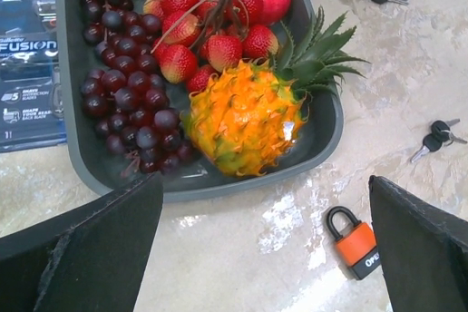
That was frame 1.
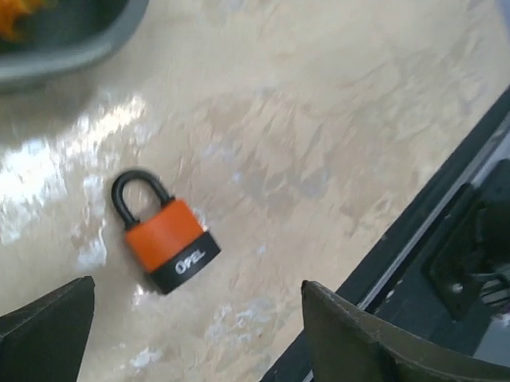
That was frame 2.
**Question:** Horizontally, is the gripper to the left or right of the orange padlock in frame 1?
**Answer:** Left

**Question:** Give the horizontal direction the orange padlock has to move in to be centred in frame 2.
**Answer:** Right

